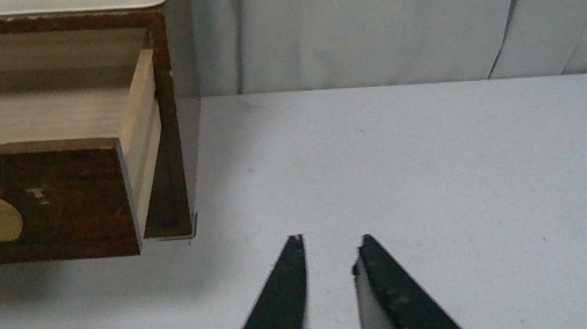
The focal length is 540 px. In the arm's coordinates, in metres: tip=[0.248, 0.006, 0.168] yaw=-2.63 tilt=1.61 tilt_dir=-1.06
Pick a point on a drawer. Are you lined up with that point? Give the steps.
Drawer: pixel (60, 202)
Spot straight below the gripper: below the picture
Gap right in the picture ≈ -0.119 m
Gap up in the picture ≈ 0.155 m
Picture right, in the arm's axes = (cos(yaw), sin(yaw)) = (cos(-2.63), sin(-2.63)) = (-0.872, -0.490)
Picture up, in the arm's axes = (-sin(yaw), cos(yaw)) = (0.490, -0.872)
Move = gap right * picture right + gap up * picture up = -0.119 * (-0.872, -0.490) + 0.155 * (0.490, -0.872) = (0.180, -0.077) m
Goal = tip + move = (0.248, 0.006) + (0.180, -0.077) = (0.428, -0.071) m
Length of the move = sqrt(0.180^2 + (-0.077)^2) = 0.196 m
Lined up (within 0.02 m)? 0.196 >= 0.02, so no
